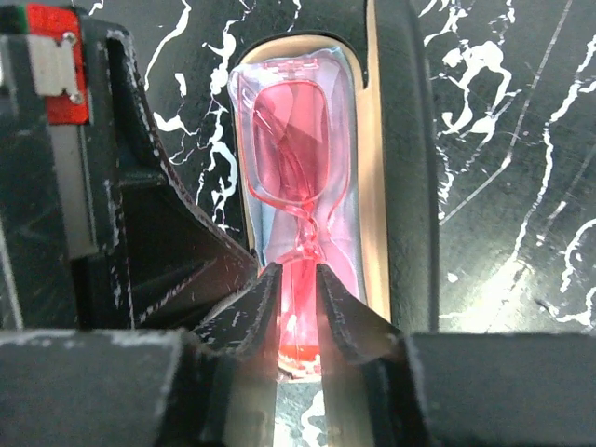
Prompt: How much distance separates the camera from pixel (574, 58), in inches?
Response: About 6.2 inches

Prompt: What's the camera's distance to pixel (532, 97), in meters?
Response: About 0.162 meters

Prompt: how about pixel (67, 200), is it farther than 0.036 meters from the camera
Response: Yes

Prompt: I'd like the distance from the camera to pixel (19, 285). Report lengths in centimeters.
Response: About 6.7 centimeters

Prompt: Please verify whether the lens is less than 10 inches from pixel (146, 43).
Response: Yes

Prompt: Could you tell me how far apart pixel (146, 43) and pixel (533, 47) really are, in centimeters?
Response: About 18.0 centimeters

